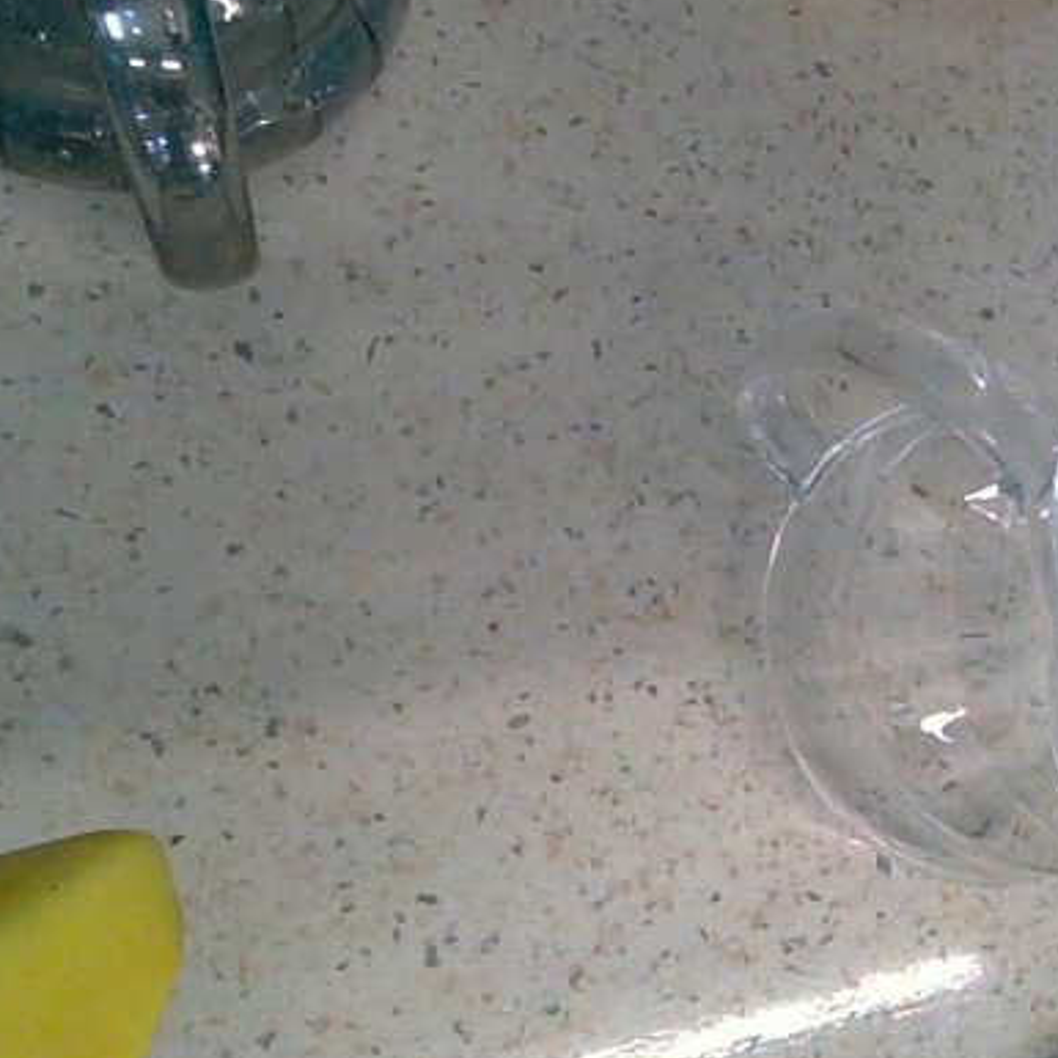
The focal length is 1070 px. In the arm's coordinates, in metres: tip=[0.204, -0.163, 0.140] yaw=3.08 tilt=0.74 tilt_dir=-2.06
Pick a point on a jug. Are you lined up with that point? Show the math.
Jug: pixel (144, 17)
Where the gripper would land, going straight down: (463, 786)
Offset right in the picture: about -0.058 m
Offset up in the picture: about 0.104 m
Picture right, in the arm's axes = (cos(yaw), sin(yaw)) = (cos(3.08), sin(3.08)) = (-0.998, 0.062)
Picture up, in the arm's axes = (-sin(yaw), cos(yaw)) = (-0.062, -0.998)
Move = offset right * picture right + offset up * picture up = -0.058 * (-0.998, 0.062) + 0.104 * (-0.062, -0.998) = (0.051, -0.107) m
Target = tip + move = (0.204, -0.163) + (0.051, -0.107) = (0.255, -0.270) m
Length of the move = sqrt(0.051^2 + (-0.107)^2) = 0.119 m
Lined up (within 0.02 m)? 0.119 >= 0.02, so no
